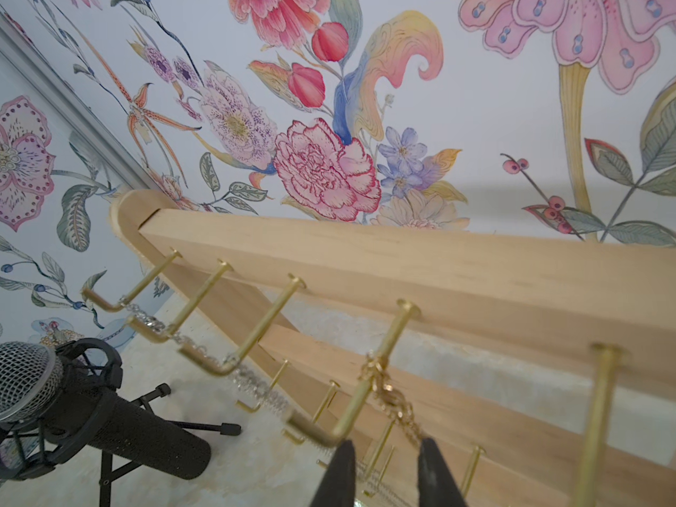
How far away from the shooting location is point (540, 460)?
4.46 inches

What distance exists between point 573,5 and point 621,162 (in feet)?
0.328

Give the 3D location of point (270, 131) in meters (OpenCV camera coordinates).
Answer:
(-0.071, -0.125, 0.409)

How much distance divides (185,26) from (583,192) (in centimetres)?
38.8

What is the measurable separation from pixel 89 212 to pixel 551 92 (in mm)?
719

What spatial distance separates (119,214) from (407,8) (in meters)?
0.205

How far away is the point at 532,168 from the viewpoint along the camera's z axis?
25.7 cm

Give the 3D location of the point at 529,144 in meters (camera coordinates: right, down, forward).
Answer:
(0.141, -0.074, 0.246)

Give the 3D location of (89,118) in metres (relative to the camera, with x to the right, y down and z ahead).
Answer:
(-0.394, -0.201, 0.639)

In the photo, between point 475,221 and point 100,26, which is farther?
point 100,26

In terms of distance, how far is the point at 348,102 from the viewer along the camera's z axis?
12.46 inches

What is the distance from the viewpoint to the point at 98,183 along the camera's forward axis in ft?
2.221

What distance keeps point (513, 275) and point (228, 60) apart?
0.381m

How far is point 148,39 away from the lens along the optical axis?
0.420 metres

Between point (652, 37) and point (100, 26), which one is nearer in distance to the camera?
point (652, 37)

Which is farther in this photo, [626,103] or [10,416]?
[10,416]

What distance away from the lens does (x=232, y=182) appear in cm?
54.6

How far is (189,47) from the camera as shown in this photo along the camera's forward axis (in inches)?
15.36

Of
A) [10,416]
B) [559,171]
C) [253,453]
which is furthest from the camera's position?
[253,453]

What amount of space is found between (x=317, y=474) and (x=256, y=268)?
29.6 centimetres

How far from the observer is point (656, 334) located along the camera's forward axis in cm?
4.5

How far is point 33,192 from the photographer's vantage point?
0.621m

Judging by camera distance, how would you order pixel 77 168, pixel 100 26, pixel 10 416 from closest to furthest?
1. pixel 10 416
2. pixel 100 26
3. pixel 77 168
